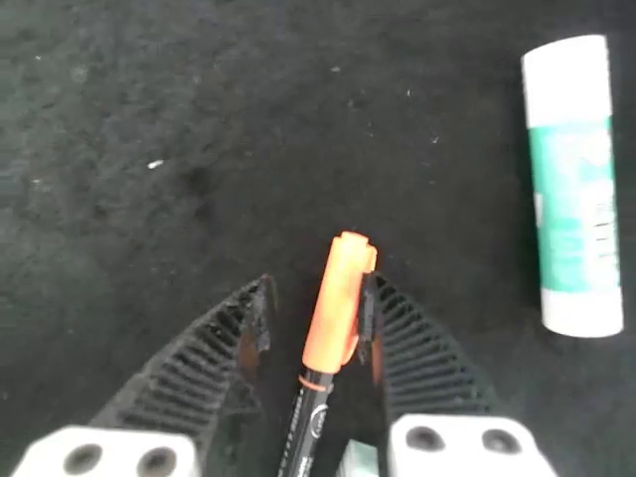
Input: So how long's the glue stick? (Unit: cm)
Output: 8.4
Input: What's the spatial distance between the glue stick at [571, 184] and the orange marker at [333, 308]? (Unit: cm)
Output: 7.6
